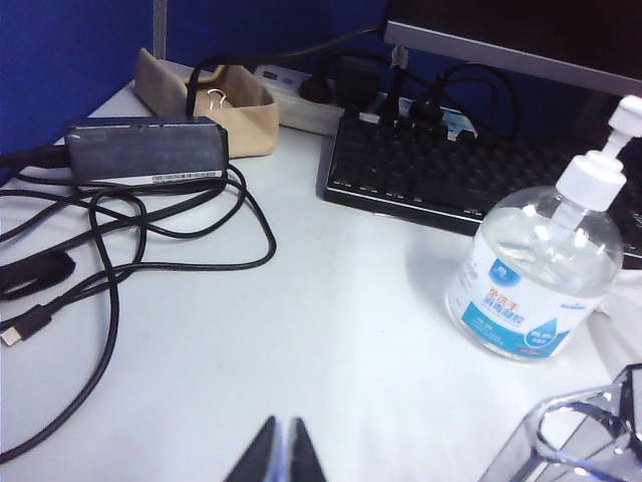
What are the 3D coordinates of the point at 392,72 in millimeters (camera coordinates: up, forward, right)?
(190, 512, 71)

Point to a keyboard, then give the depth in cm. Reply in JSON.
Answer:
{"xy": [440, 170], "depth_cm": 42.3}

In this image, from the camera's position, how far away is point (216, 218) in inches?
13.83

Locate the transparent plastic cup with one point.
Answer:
(588, 434)

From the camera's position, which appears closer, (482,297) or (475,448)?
(475,448)

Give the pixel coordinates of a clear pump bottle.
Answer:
(537, 270)

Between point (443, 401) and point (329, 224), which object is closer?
point (443, 401)

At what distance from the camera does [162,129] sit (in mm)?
336

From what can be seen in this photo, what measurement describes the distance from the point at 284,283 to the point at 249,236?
54 mm

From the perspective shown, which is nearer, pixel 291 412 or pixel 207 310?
pixel 291 412

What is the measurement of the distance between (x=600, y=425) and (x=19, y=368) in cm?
25.2

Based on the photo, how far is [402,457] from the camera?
9.16 inches

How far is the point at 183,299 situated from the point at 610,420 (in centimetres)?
22.5

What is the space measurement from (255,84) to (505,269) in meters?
0.31

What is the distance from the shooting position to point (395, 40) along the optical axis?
1.183 feet

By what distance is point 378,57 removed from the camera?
0.49 meters

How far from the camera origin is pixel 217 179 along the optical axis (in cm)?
37.4

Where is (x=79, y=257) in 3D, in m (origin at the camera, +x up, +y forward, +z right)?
(-0.010, 0.286, -0.156)

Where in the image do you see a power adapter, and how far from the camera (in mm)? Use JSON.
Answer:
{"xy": [145, 150], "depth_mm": 336}

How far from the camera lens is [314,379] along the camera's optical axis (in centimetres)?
25.7

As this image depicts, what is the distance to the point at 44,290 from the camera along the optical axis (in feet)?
0.85
